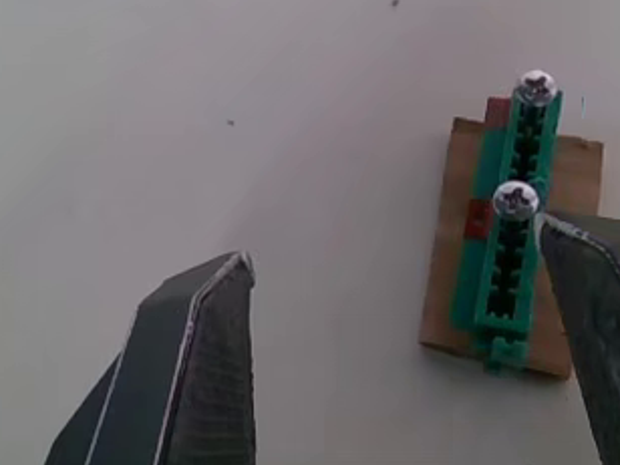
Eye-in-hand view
How much farther point column 230, row 125 is than the small green circuit board at column 510, row 246 from the camera: one inch.
From the look of it, point column 482, row 383 is five inches from the camera.
The 3D distance between point column 588, row 296 and point column 377, row 441 comes to two inches.
